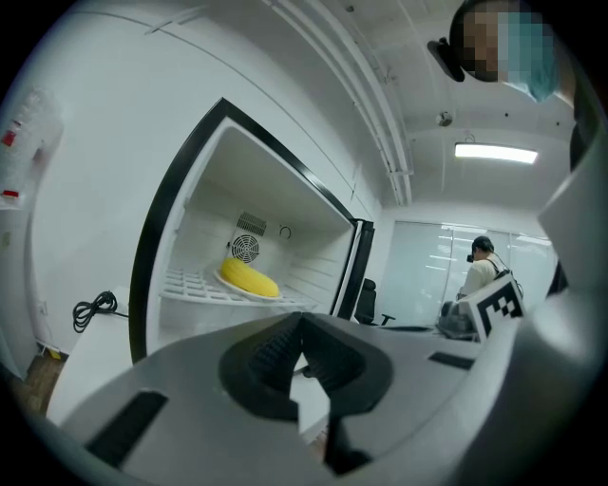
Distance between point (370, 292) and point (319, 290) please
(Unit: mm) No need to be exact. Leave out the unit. 2332
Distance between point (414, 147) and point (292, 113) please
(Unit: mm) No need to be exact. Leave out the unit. 2508
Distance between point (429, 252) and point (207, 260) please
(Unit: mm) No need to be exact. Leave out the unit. 3266
